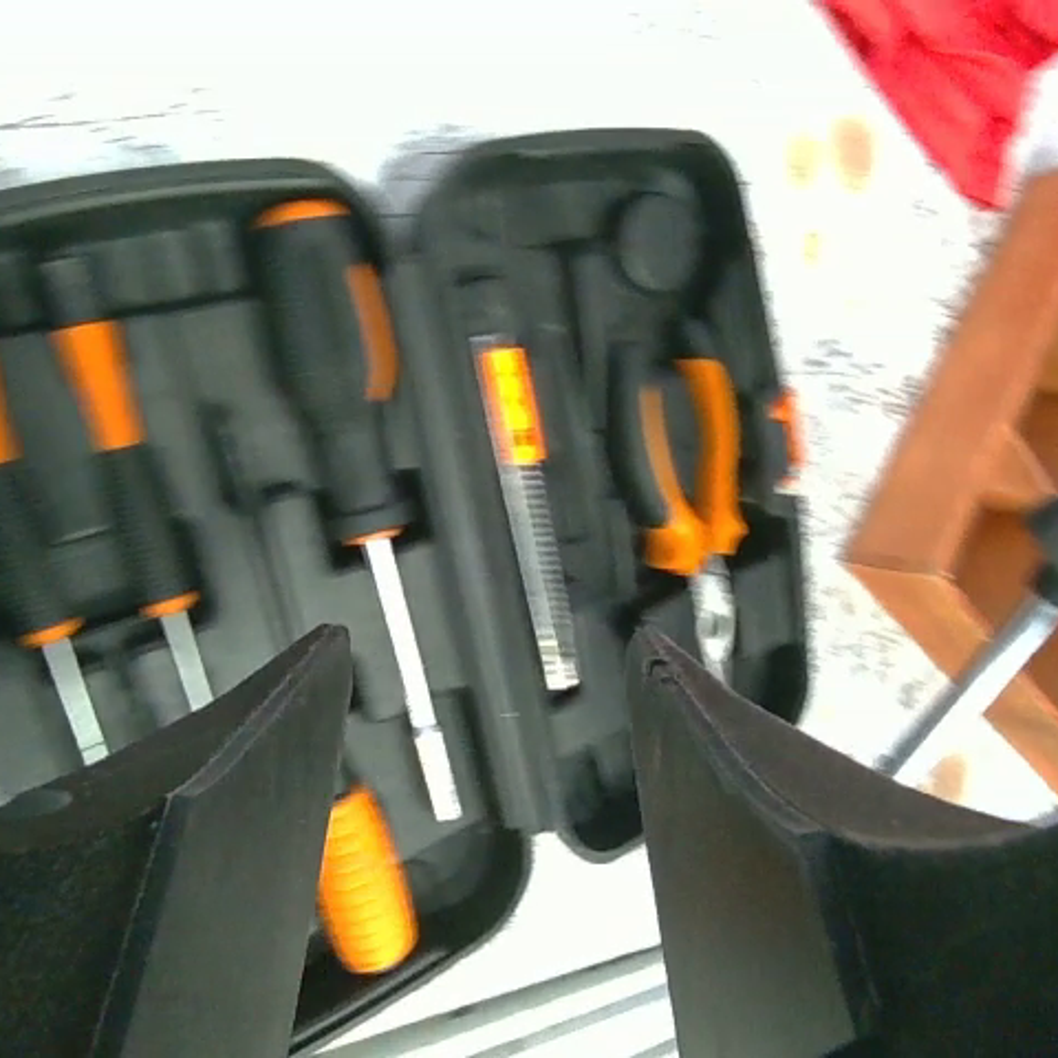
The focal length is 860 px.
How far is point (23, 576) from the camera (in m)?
0.209
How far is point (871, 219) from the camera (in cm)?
41.0
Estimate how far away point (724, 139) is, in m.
0.354
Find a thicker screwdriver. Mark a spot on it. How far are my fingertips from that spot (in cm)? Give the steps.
Where the fingertips would meet: pixel (483, 648), depth ≈ 14.9 cm
Thicker screwdriver: pixel (336, 353), depth ≈ 24.2 cm
Forward = object depth - fingertip depth = 24.2 - 14.9 = 9.3 cm
Right of the fingertips ≈ -4.4 cm
Down from the fingertips ≈ -7.1 cm
Total distance = √(forward² + right² + down²) = √(9.3² + (-4.4)² + (-7.1)²) = 12.5 cm
